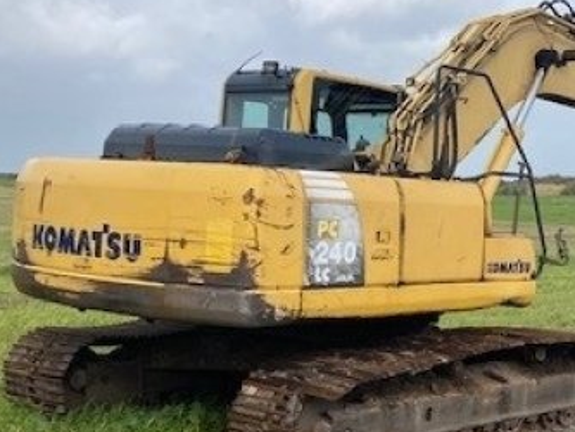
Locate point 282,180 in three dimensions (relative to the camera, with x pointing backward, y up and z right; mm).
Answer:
(-7624, 213, -27)

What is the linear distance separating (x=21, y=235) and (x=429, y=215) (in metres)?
2.80

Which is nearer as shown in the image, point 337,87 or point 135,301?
point 135,301

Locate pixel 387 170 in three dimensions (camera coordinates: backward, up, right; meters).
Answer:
(-8.90, 0.33, 0.72)

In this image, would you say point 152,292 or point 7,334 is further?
point 7,334

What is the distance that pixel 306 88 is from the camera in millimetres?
10101

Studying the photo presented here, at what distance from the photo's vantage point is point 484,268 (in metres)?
9.14

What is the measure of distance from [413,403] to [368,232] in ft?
3.99

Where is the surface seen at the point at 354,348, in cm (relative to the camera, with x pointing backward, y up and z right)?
(-883, -94, 48)

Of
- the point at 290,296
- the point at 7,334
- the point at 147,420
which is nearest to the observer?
the point at 290,296

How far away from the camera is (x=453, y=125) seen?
9.31m

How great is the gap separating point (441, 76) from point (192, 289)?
275 centimetres

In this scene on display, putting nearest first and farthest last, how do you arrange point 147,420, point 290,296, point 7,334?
point 290,296 < point 147,420 < point 7,334

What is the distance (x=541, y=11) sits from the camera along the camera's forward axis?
10396mm

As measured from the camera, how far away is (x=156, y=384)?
9.89m

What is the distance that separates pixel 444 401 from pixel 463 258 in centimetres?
108

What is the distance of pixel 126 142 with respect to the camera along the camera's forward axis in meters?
8.98

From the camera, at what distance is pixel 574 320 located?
16637mm

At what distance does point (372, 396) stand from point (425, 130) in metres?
2.13

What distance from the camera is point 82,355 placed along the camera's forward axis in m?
9.35

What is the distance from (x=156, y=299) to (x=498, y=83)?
3610 millimetres

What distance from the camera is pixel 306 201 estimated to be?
25.2 feet

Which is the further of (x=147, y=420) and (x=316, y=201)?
(x=147, y=420)
